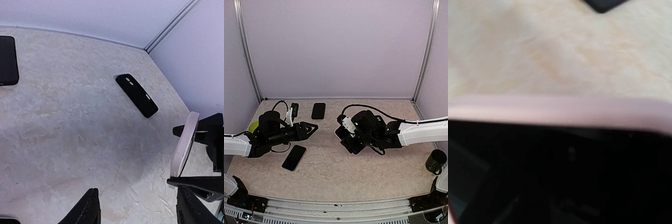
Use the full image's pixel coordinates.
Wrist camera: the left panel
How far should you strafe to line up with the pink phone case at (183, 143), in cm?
5.1 cm right

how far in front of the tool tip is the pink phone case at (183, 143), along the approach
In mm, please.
83 mm

